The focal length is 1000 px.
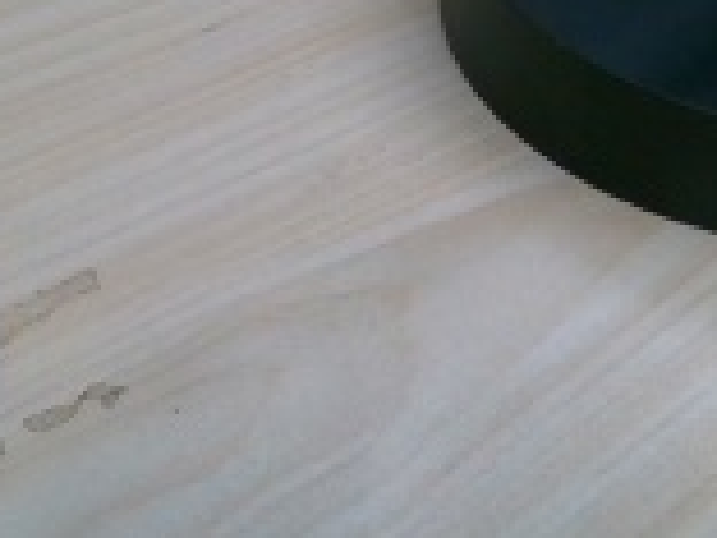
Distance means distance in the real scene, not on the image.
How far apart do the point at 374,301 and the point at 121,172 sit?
6.6 centimetres

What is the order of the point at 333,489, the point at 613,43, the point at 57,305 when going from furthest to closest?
the point at 613,43 > the point at 57,305 > the point at 333,489

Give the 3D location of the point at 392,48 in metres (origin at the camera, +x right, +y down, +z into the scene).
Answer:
(0.008, -0.055, 0.245)

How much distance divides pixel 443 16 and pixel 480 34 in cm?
2.4

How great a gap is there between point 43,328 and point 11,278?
0.051 feet

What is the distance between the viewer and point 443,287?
7.96 inches

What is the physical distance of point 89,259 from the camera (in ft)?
0.673

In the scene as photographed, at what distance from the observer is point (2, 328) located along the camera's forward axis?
19.5 cm

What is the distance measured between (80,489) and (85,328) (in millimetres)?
34

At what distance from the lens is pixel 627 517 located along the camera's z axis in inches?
6.87

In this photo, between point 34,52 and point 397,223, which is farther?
point 34,52

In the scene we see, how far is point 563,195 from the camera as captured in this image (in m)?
0.217

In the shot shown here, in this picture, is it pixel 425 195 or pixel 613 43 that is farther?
pixel 613 43

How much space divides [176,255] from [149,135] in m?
0.036

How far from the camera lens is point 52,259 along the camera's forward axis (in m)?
0.205

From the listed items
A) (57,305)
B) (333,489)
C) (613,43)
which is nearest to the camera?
(333,489)

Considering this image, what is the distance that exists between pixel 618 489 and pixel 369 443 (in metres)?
0.043

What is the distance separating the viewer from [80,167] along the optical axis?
0.723ft

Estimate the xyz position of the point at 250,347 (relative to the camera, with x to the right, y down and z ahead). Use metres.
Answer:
(-0.021, 0.015, 0.193)

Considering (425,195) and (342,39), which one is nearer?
(425,195)

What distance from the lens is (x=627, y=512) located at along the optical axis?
6.88 inches

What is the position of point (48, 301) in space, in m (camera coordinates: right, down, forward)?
(-0.063, 0.006, 0.199)

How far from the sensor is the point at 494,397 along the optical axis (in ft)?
0.615
